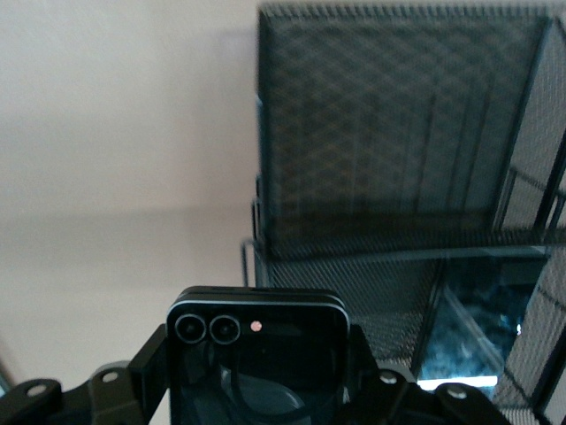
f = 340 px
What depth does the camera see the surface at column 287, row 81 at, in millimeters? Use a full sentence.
The surface at column 287, row 81 has a depth from the camera of 296 millimeters.

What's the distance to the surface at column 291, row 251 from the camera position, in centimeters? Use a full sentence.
The distance from the camera to the surface at column 291, row 251 is 20.0 centimeters.

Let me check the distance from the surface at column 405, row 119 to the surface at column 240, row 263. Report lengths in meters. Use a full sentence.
Measured point to point, the surface at column 405, row 119 and the surface at column 240, row 263 are 0.221 meters apart.

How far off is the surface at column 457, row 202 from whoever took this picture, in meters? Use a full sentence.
The surface at column 457, row 202 sits 0.354 meters from the camera.

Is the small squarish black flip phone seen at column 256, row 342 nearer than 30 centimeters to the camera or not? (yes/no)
Yes

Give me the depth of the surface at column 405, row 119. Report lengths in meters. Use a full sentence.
The surface at column 405, row 119 lies at roughly 0.316 meters from the camera.

